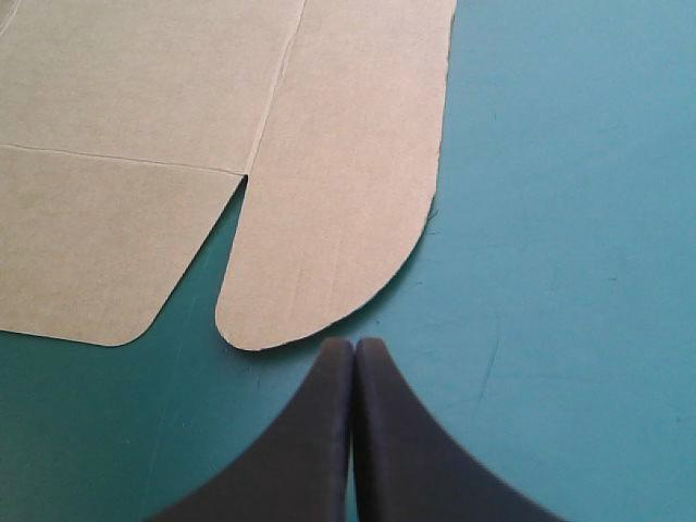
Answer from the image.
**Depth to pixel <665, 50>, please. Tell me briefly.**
Pixel <665, 50> sits 29.0 cm from the camera.

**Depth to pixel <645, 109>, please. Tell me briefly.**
Pixel <645, 109> sits 27.6 cm from the camera.

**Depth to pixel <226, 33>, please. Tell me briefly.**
Pixel <226, 33> sits 30.2 cm from the camera.

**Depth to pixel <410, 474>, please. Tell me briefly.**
Pixel <410, 474> sits 7.0 cm from the camera.

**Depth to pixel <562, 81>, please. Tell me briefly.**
Pixel <562, 81> sits 28.6 cm from the camera.

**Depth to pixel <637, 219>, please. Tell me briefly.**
Pixel <637, 219> sits 25.0 cm from the camera.

